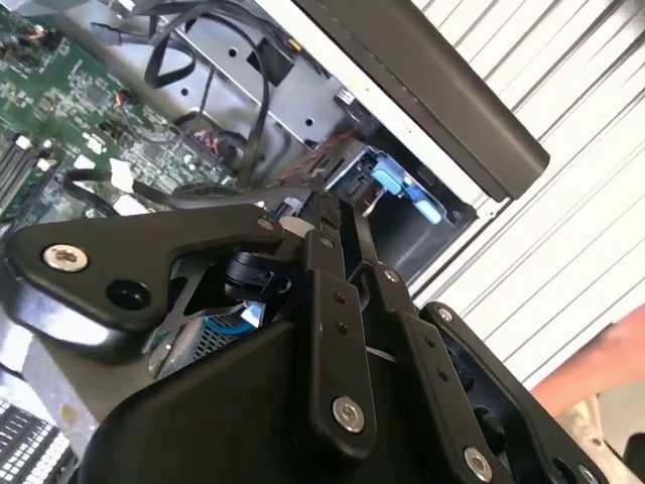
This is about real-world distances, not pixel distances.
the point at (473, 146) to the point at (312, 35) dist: 91mm
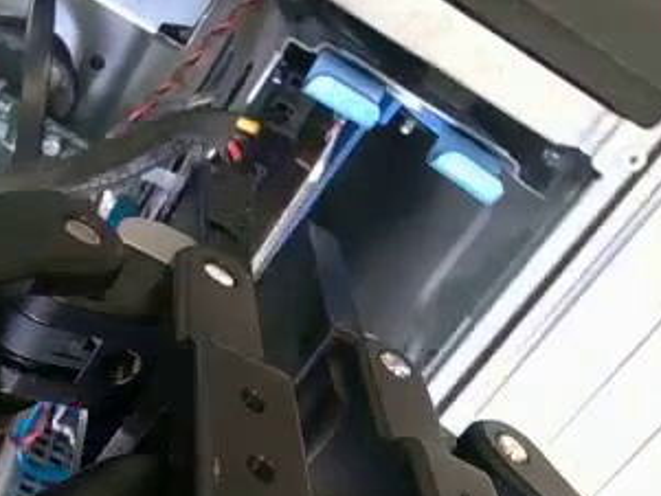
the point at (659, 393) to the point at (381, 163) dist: 206mm
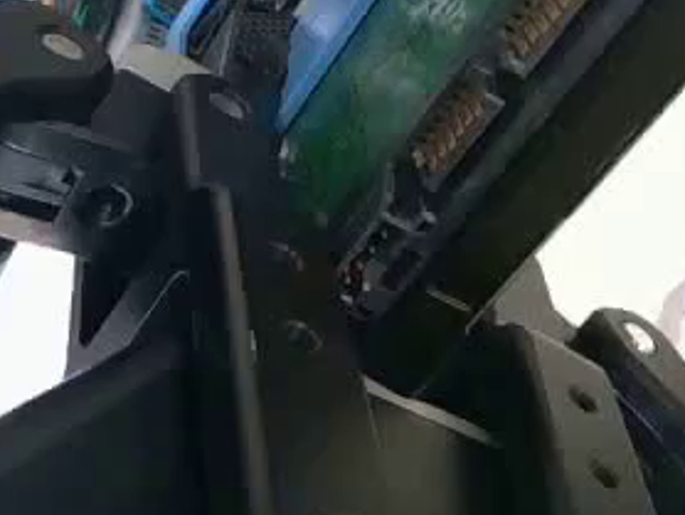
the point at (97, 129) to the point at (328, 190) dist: 28mm
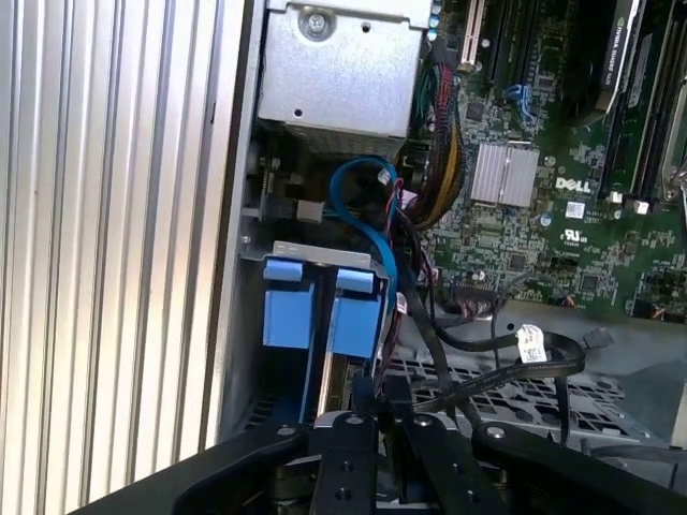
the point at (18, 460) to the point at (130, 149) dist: 299mm
